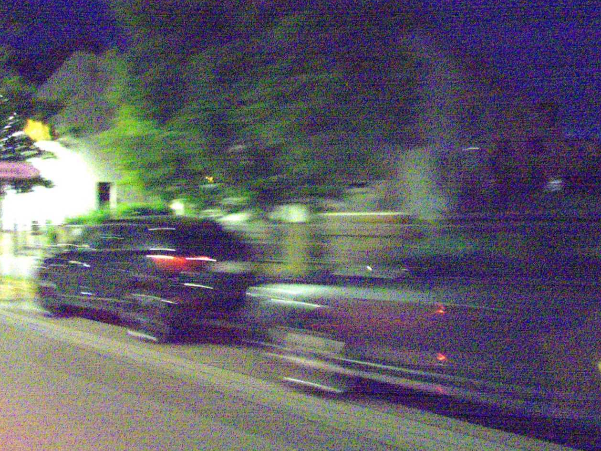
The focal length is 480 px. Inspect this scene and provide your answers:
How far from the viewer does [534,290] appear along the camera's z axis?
3.12m

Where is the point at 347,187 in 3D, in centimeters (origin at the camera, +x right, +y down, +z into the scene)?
(108, -87, 1140)

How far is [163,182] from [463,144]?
1187 centimetres

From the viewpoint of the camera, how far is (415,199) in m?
14.6

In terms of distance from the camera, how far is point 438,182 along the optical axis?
16.0 metres

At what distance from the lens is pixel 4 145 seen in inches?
396

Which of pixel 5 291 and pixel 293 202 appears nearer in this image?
pixel 5 291

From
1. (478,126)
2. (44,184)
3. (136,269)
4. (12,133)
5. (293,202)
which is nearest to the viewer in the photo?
(136,269)

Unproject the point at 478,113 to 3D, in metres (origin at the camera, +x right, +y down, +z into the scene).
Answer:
(6.95, -4.33, 19.76)

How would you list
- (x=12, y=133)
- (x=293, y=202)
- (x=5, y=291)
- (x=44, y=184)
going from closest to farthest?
(x=5, y=291) → (x=12, y=133) → (x=44, y=184) → (x=293, y=202)

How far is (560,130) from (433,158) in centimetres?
2563

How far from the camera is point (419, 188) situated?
14952mm

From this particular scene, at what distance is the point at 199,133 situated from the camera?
910 centimetres

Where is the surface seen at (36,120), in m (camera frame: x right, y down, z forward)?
(-5.88, -2.27, 9.97)

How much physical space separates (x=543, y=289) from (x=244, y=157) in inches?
333

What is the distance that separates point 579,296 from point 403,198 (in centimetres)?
1128

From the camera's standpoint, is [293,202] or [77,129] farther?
[293,202]

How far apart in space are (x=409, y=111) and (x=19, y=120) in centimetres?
963

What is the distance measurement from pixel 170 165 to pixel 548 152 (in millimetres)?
34566

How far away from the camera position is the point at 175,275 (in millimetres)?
5402

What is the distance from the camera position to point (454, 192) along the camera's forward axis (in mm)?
17586

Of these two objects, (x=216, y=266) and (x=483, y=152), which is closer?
(x=216, y=266)

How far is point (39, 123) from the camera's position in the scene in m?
9.90
